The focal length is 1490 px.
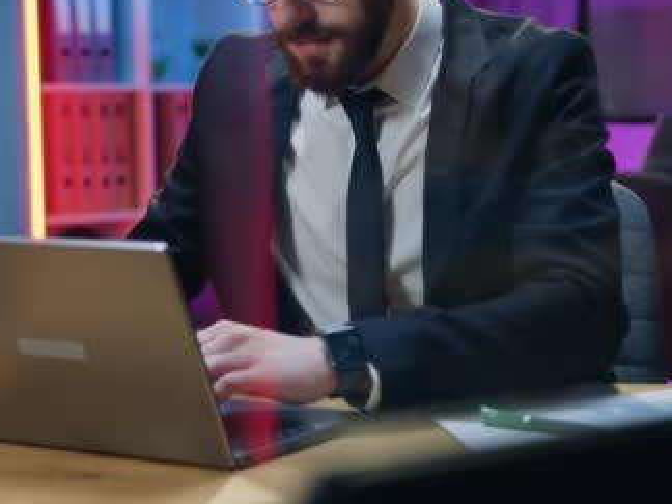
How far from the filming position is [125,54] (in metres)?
4.65

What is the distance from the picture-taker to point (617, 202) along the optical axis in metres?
1.91

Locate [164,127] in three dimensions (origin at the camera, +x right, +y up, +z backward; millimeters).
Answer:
(-546, 397, -4739)

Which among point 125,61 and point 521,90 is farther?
point 125,61

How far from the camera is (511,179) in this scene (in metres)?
1.71

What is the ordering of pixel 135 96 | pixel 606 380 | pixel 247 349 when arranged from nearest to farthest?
pixel 247 349, pixel 606 380, pixel 135 96

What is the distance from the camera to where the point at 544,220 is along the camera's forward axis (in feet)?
5.48

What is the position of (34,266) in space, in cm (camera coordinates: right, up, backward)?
(-25, -1, -123)

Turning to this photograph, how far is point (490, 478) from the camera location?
1.07 feet

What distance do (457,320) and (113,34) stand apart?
3.32m

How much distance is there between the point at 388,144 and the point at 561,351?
35 centimetres

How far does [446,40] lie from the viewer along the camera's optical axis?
5.86 feet

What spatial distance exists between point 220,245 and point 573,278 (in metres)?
0.49

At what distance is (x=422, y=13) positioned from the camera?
1.81 m

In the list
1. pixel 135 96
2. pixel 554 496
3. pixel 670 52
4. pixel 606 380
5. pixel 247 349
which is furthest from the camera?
pixel 670 52

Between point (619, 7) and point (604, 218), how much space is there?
5.14 m

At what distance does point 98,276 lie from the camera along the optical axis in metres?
1.19

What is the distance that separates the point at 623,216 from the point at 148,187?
2910 millimetres

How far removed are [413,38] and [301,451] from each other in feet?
2.10

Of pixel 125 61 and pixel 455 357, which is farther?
pixel 125 61

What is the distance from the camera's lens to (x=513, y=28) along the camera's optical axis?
181 cm

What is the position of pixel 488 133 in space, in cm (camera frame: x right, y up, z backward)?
(18, 14, -172)

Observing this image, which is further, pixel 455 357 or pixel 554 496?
pixel 455 357
